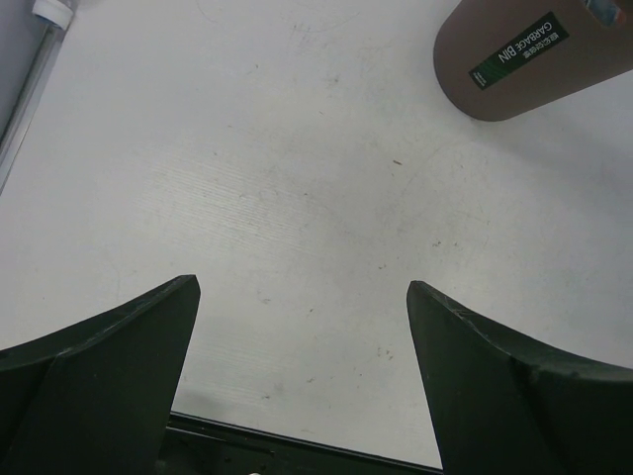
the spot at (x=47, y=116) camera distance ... 39.5 cm.
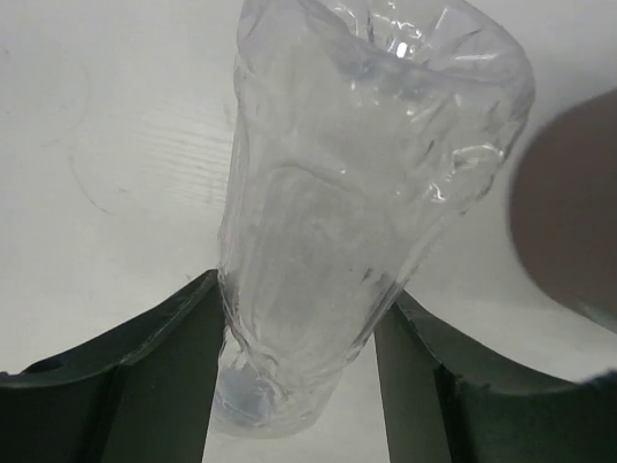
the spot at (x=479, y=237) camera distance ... 31.4 cm.
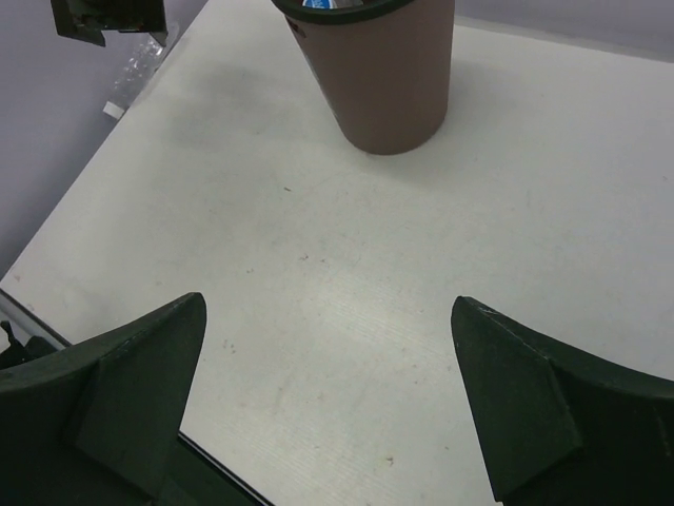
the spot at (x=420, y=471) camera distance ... 42.8 cm.
